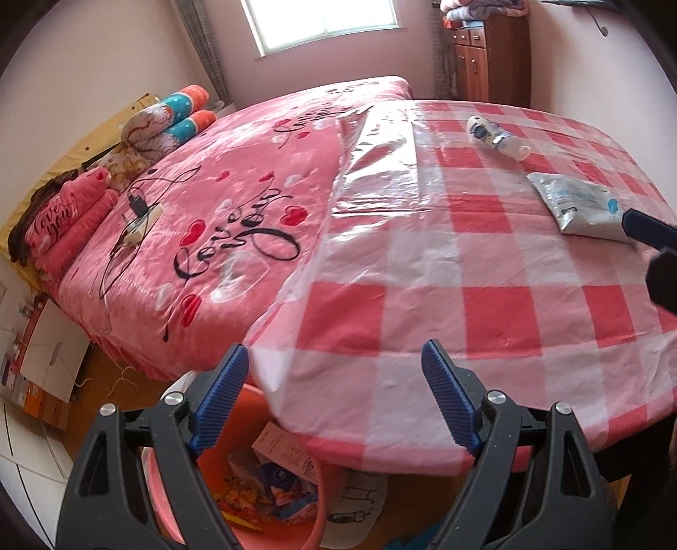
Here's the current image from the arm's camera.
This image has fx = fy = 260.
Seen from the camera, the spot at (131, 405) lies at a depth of 74.0 centimeters.
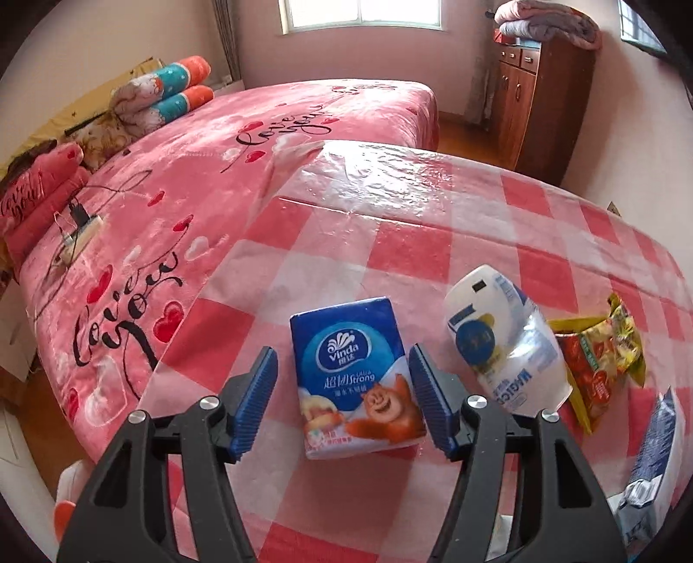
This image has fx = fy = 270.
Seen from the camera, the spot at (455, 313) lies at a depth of 12.7 centimeters.
